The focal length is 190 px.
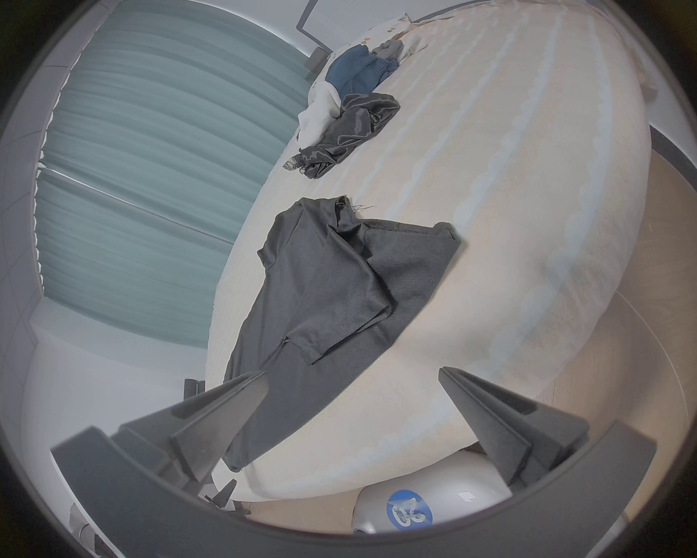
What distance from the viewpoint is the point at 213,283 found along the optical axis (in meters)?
1.699

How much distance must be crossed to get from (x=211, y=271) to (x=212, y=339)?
0.962 meters

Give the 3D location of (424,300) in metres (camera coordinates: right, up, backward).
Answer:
(0.056, -0.016, -0.131)

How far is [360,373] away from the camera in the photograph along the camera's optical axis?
0.522 feet

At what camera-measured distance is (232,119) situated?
100.6 centimetres

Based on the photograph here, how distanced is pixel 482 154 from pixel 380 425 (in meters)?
0.248

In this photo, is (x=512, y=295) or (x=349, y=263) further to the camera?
(x=349, y=263)

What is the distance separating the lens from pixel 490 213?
0.115m

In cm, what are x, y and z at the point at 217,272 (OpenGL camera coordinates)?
(-131.8, 6.5, -165.6)

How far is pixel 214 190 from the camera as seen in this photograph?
1252 mm

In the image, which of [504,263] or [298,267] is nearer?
[504,263]

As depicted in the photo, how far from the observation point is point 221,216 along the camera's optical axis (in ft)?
4.593

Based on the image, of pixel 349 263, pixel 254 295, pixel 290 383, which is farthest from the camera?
pixel 254 295

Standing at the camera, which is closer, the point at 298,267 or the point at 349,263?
the point at 349,263

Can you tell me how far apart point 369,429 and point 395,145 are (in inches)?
12.81

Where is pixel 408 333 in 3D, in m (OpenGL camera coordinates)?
(0.047, -0.043, -0.140)

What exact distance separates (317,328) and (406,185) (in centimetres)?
18.2

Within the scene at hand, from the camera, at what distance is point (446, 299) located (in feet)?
0.413

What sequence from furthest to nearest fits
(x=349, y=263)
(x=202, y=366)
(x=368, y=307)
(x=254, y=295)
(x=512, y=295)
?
(x=202, y=366), (x=254, y=295), (x=349, y=263), (x=368, y=307), (x=512, y=295)

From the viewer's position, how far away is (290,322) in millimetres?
254

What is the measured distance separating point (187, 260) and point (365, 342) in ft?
6.643

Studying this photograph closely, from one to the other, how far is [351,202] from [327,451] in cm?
30.6

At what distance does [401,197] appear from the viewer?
18.6 centimetres
